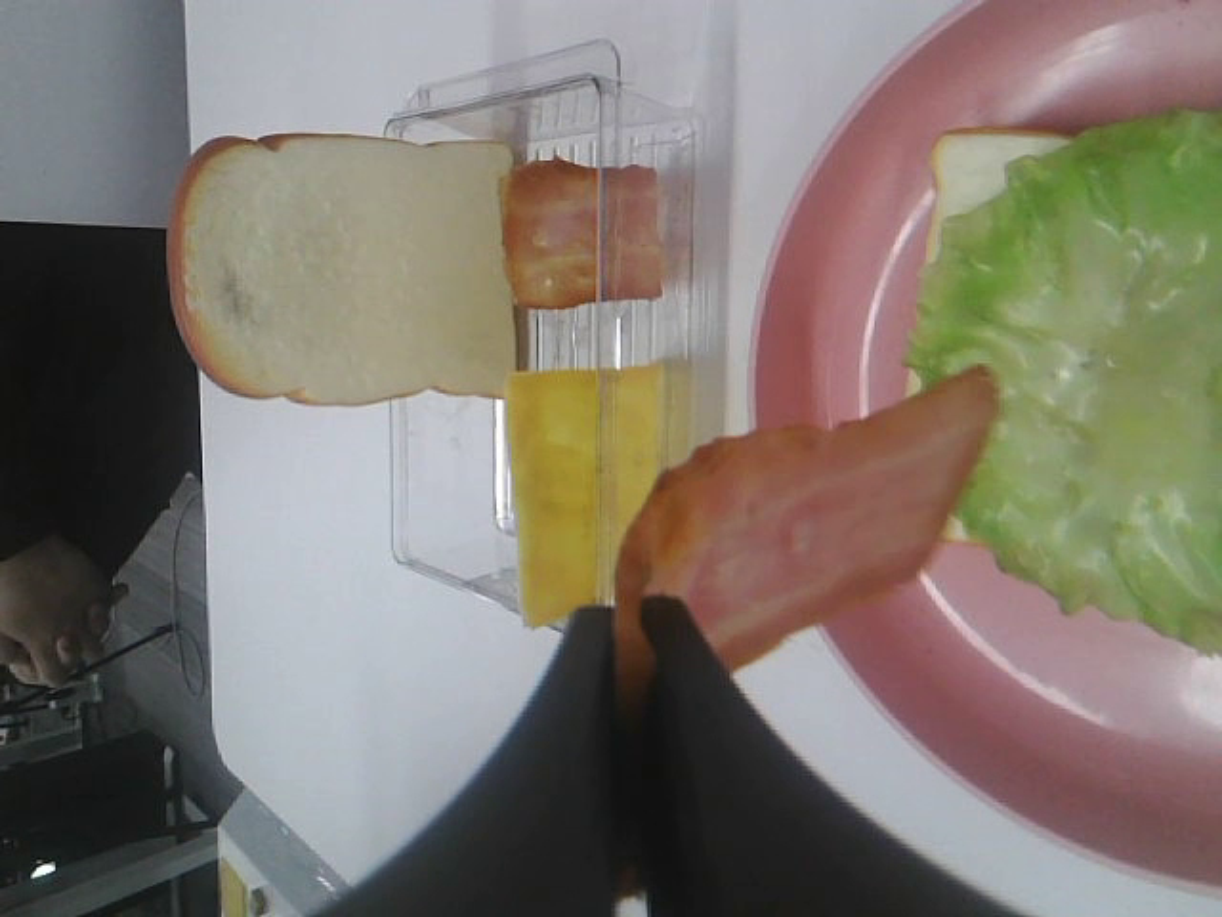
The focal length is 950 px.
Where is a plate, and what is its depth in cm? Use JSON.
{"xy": [842, 287], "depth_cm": 28.1}
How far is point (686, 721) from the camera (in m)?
0.09
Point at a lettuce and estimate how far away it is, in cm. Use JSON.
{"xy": [1087, 400], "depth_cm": 21.5}
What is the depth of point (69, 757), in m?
2.93
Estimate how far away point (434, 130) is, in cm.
37.8
